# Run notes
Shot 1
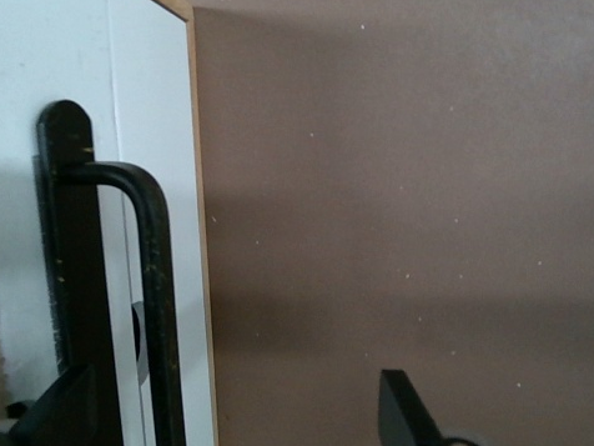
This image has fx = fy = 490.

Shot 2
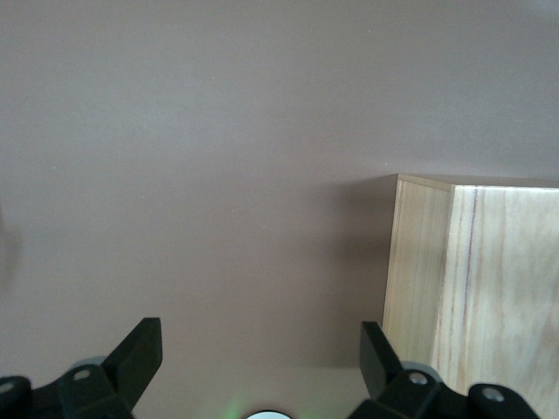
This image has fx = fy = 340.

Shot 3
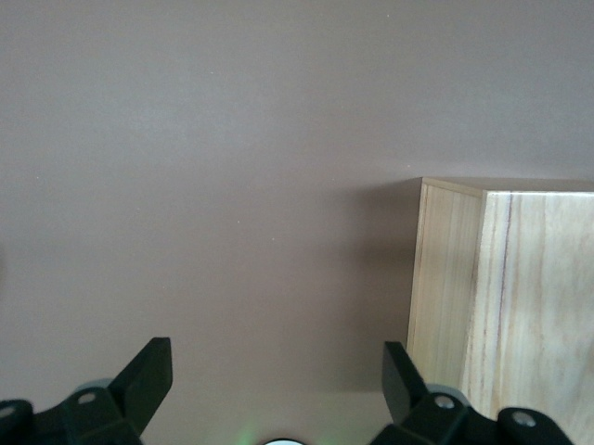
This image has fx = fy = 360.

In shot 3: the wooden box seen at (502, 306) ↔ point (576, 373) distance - 13.9 cm
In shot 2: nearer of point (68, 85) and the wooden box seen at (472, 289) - the wooden box seen at (472, 289)
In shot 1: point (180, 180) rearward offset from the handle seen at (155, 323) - 12.0 cm
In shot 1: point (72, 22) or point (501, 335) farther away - point (501, 335)
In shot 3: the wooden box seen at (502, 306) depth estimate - 42.6 cm
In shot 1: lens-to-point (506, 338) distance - 31.6 cm
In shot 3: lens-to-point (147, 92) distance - 57.5 cm
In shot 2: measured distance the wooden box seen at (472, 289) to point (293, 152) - 36.5 cm
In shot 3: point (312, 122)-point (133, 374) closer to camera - point (133, 374)
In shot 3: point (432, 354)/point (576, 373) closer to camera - point (576, 373)
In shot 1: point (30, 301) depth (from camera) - 14.1 cm
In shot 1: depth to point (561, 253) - 30.2 cm
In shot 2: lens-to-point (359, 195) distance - 64.5 cm
